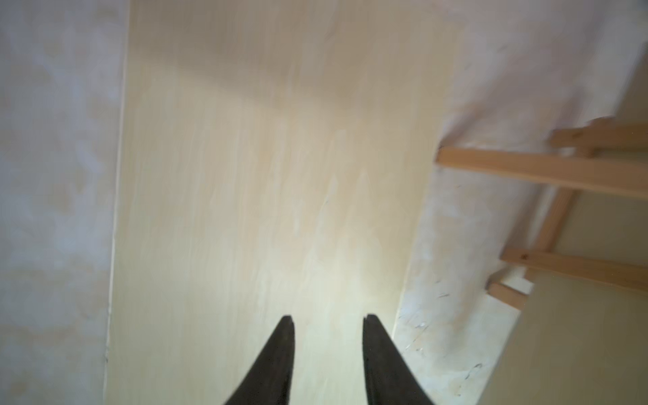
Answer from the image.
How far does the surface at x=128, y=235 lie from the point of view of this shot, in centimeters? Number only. 20.5
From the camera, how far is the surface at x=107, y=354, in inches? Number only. 8.6
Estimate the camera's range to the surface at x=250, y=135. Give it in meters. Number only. 0.213
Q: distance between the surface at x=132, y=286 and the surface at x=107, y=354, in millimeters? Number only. 70
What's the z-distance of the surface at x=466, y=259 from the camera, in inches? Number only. 11.7
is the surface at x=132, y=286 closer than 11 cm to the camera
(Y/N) N
